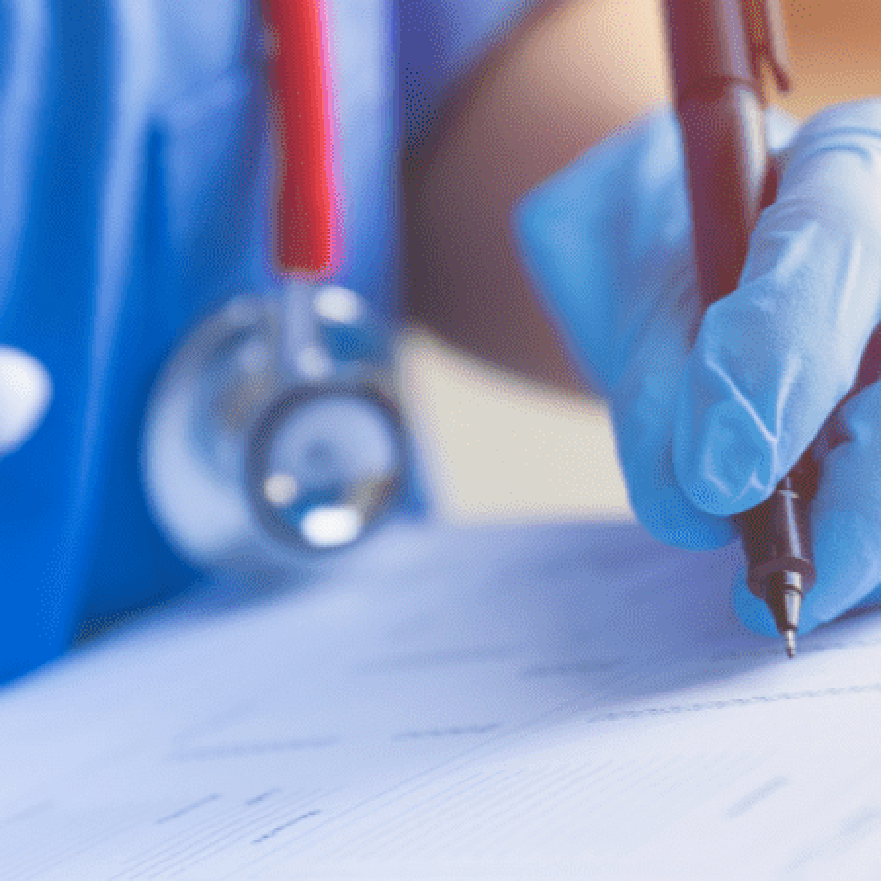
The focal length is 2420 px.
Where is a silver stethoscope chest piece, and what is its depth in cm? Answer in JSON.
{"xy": [276, 432], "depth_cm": 46.7}
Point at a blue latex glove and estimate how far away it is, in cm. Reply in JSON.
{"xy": [864, 348], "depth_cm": 38.7}
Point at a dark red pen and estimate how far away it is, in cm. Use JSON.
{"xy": [729, 155], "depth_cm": 39.5}
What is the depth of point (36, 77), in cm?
45.4
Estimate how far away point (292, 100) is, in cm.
46.6
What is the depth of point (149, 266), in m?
0.48
